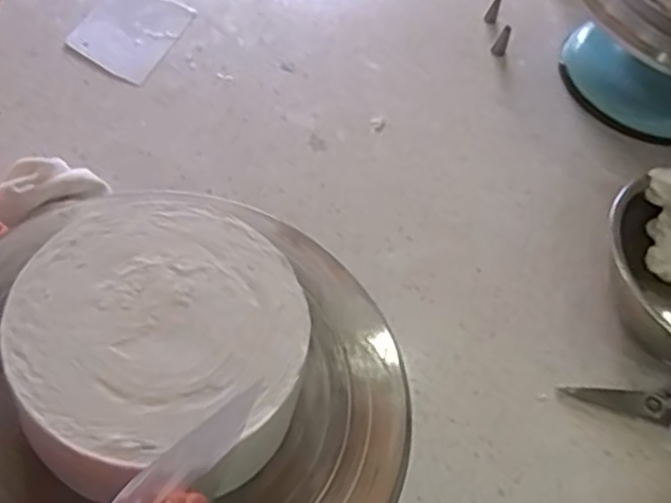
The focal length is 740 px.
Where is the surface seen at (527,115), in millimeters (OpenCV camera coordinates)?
(211, -148, 833)

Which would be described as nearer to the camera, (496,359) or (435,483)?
(435,483)

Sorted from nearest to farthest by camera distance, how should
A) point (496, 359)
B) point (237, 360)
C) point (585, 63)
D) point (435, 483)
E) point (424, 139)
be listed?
point (237, 360), point (435, 483), point (496, 359), point (424, 139), point (585, 63)

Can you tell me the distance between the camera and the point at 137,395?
35.1 centimetres

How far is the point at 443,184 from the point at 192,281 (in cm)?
41.1

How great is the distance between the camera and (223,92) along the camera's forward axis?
761mm

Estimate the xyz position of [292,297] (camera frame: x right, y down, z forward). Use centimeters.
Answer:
(-2.3, 2.5, 39.8)

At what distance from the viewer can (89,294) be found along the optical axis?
1.234ft

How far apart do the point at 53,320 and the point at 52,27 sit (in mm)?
493

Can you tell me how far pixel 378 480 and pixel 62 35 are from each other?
0.56 metres

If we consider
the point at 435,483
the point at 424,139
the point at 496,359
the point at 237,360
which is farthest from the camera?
the point at 424,139

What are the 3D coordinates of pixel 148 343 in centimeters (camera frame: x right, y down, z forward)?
(-9.3, 4.6, 36.7)

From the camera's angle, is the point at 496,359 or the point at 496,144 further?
the point at 496,144

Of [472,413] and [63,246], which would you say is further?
[472,413]

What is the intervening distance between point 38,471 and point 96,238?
12.8 centimetres

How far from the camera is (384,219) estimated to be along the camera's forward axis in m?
0.70

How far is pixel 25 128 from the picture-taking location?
677 mm

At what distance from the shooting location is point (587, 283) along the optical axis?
2.334 feet

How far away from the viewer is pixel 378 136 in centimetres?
76.7

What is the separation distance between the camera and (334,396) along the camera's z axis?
440 millimetres

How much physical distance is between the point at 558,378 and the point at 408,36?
0.43m

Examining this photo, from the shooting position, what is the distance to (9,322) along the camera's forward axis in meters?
0.36

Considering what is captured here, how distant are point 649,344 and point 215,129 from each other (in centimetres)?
45.3
